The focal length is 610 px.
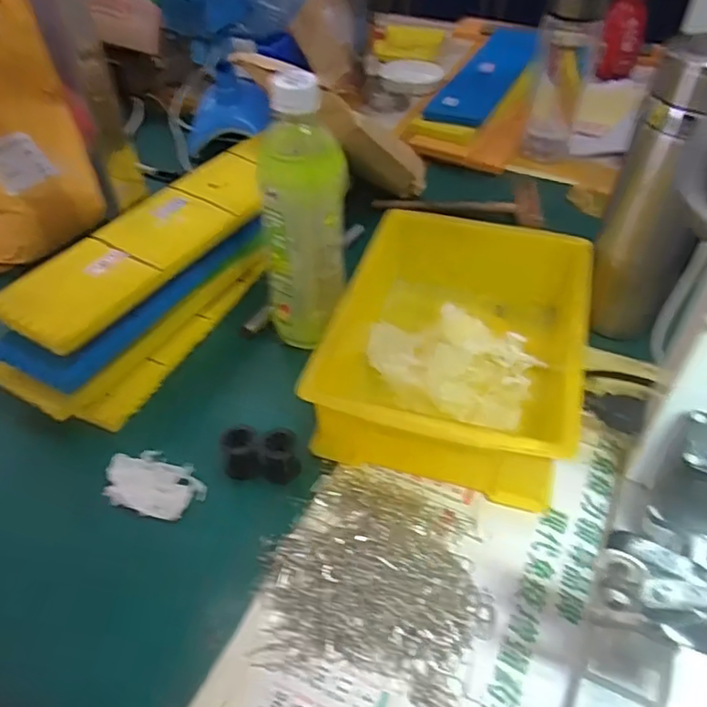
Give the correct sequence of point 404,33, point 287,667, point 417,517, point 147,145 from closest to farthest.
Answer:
1. point 287,667
2. point 417,517
3. point 147,145
4. point 404,33

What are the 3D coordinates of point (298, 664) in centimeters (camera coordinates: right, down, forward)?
(-3.1, 17.8, 34.9)

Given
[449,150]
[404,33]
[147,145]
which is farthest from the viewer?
[404,33]

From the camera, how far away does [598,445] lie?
17.93 inches

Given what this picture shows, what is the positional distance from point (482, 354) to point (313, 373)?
15.6cm

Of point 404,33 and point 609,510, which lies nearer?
point 609,510

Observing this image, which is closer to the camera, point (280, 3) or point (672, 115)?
point (672, 115)

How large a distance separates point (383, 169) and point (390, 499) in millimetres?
360

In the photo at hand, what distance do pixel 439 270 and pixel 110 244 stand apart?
0.281m

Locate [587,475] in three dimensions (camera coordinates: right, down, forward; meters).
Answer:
(0.167, 0.087, 0.436)

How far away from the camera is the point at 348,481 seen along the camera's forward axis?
1.422 ft

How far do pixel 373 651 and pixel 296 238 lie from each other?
0.280m

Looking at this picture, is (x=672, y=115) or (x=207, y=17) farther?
(x=207, y=17)

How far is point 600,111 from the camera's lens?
0.729 metres

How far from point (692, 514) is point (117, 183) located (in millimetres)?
486

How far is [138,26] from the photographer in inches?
32.18

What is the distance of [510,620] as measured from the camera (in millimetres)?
364

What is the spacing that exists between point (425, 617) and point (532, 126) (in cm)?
61.2

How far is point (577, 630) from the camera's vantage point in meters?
0.359

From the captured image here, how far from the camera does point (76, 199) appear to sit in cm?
59.8

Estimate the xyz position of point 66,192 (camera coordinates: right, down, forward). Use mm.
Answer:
(-278, -156, 591)

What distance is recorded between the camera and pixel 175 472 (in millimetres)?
433

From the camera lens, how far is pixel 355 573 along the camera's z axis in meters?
0.379
